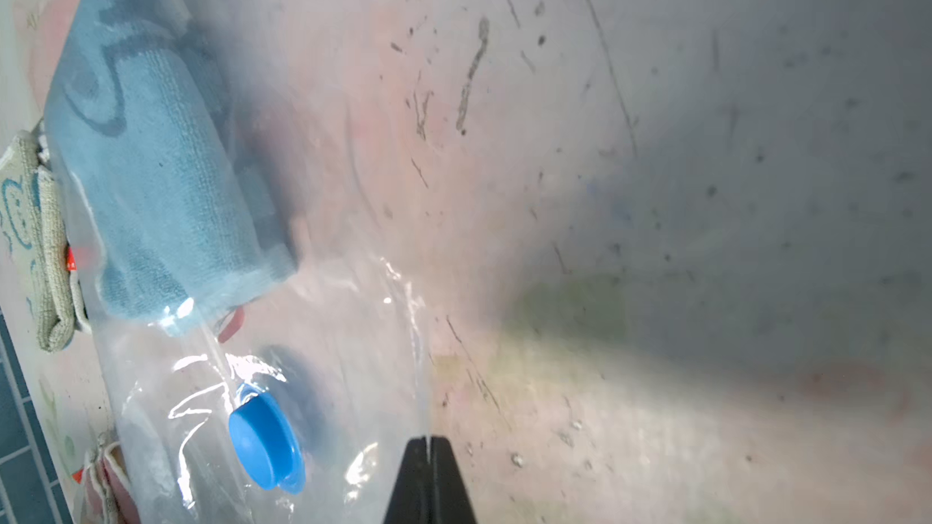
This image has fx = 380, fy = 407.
* **horizontal and vertical fingertip correction for the blue towel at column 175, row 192:** left: 9.6 centimeters / up: 3.7 centimeters
* **the blue towel depth from viewpoint:** 14.7 centimeters
